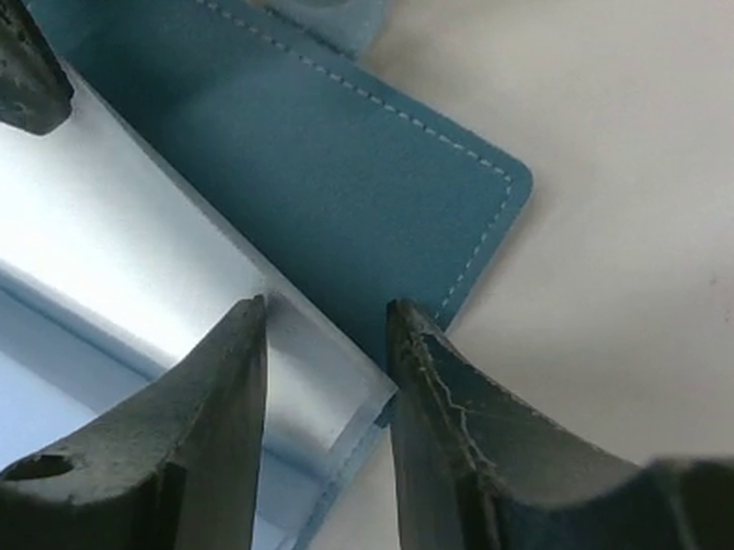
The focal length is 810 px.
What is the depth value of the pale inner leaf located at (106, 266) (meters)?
0.160 meters
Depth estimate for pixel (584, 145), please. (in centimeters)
16.1 centimeters
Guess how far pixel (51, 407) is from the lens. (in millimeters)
159 millimeters
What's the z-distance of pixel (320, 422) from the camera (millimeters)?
165 millimeters
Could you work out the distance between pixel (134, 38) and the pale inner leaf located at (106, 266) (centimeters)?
4.6 centimeters
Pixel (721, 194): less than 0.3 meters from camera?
yes
